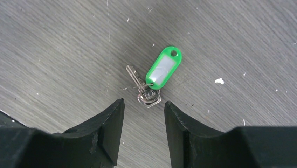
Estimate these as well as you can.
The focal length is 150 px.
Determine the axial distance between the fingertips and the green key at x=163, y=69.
3.0 cm forward.

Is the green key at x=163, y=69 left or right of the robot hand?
Going by the photo, right.

